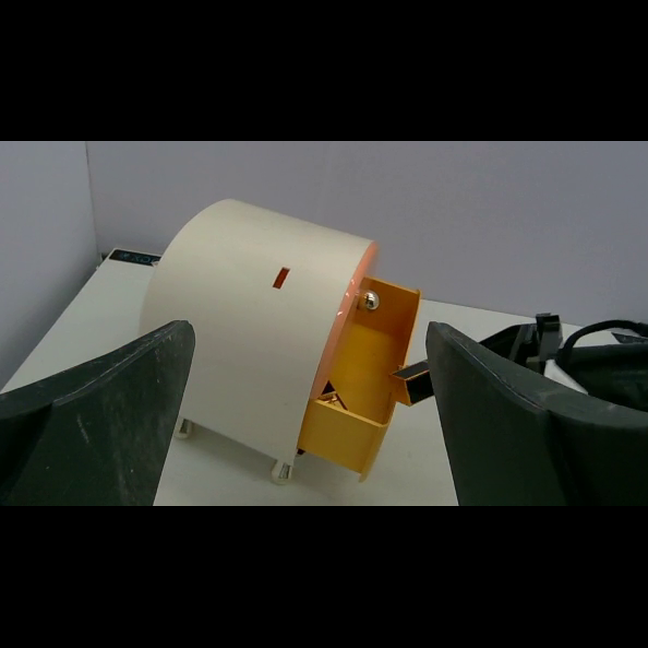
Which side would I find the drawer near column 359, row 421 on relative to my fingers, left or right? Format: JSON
{"answer": "right"}
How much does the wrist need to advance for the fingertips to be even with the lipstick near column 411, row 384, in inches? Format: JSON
{"answer_in": 3}
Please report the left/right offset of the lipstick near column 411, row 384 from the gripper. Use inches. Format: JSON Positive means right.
{"right_in": 3}
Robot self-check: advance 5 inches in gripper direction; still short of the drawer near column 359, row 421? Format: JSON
{"answer": false}
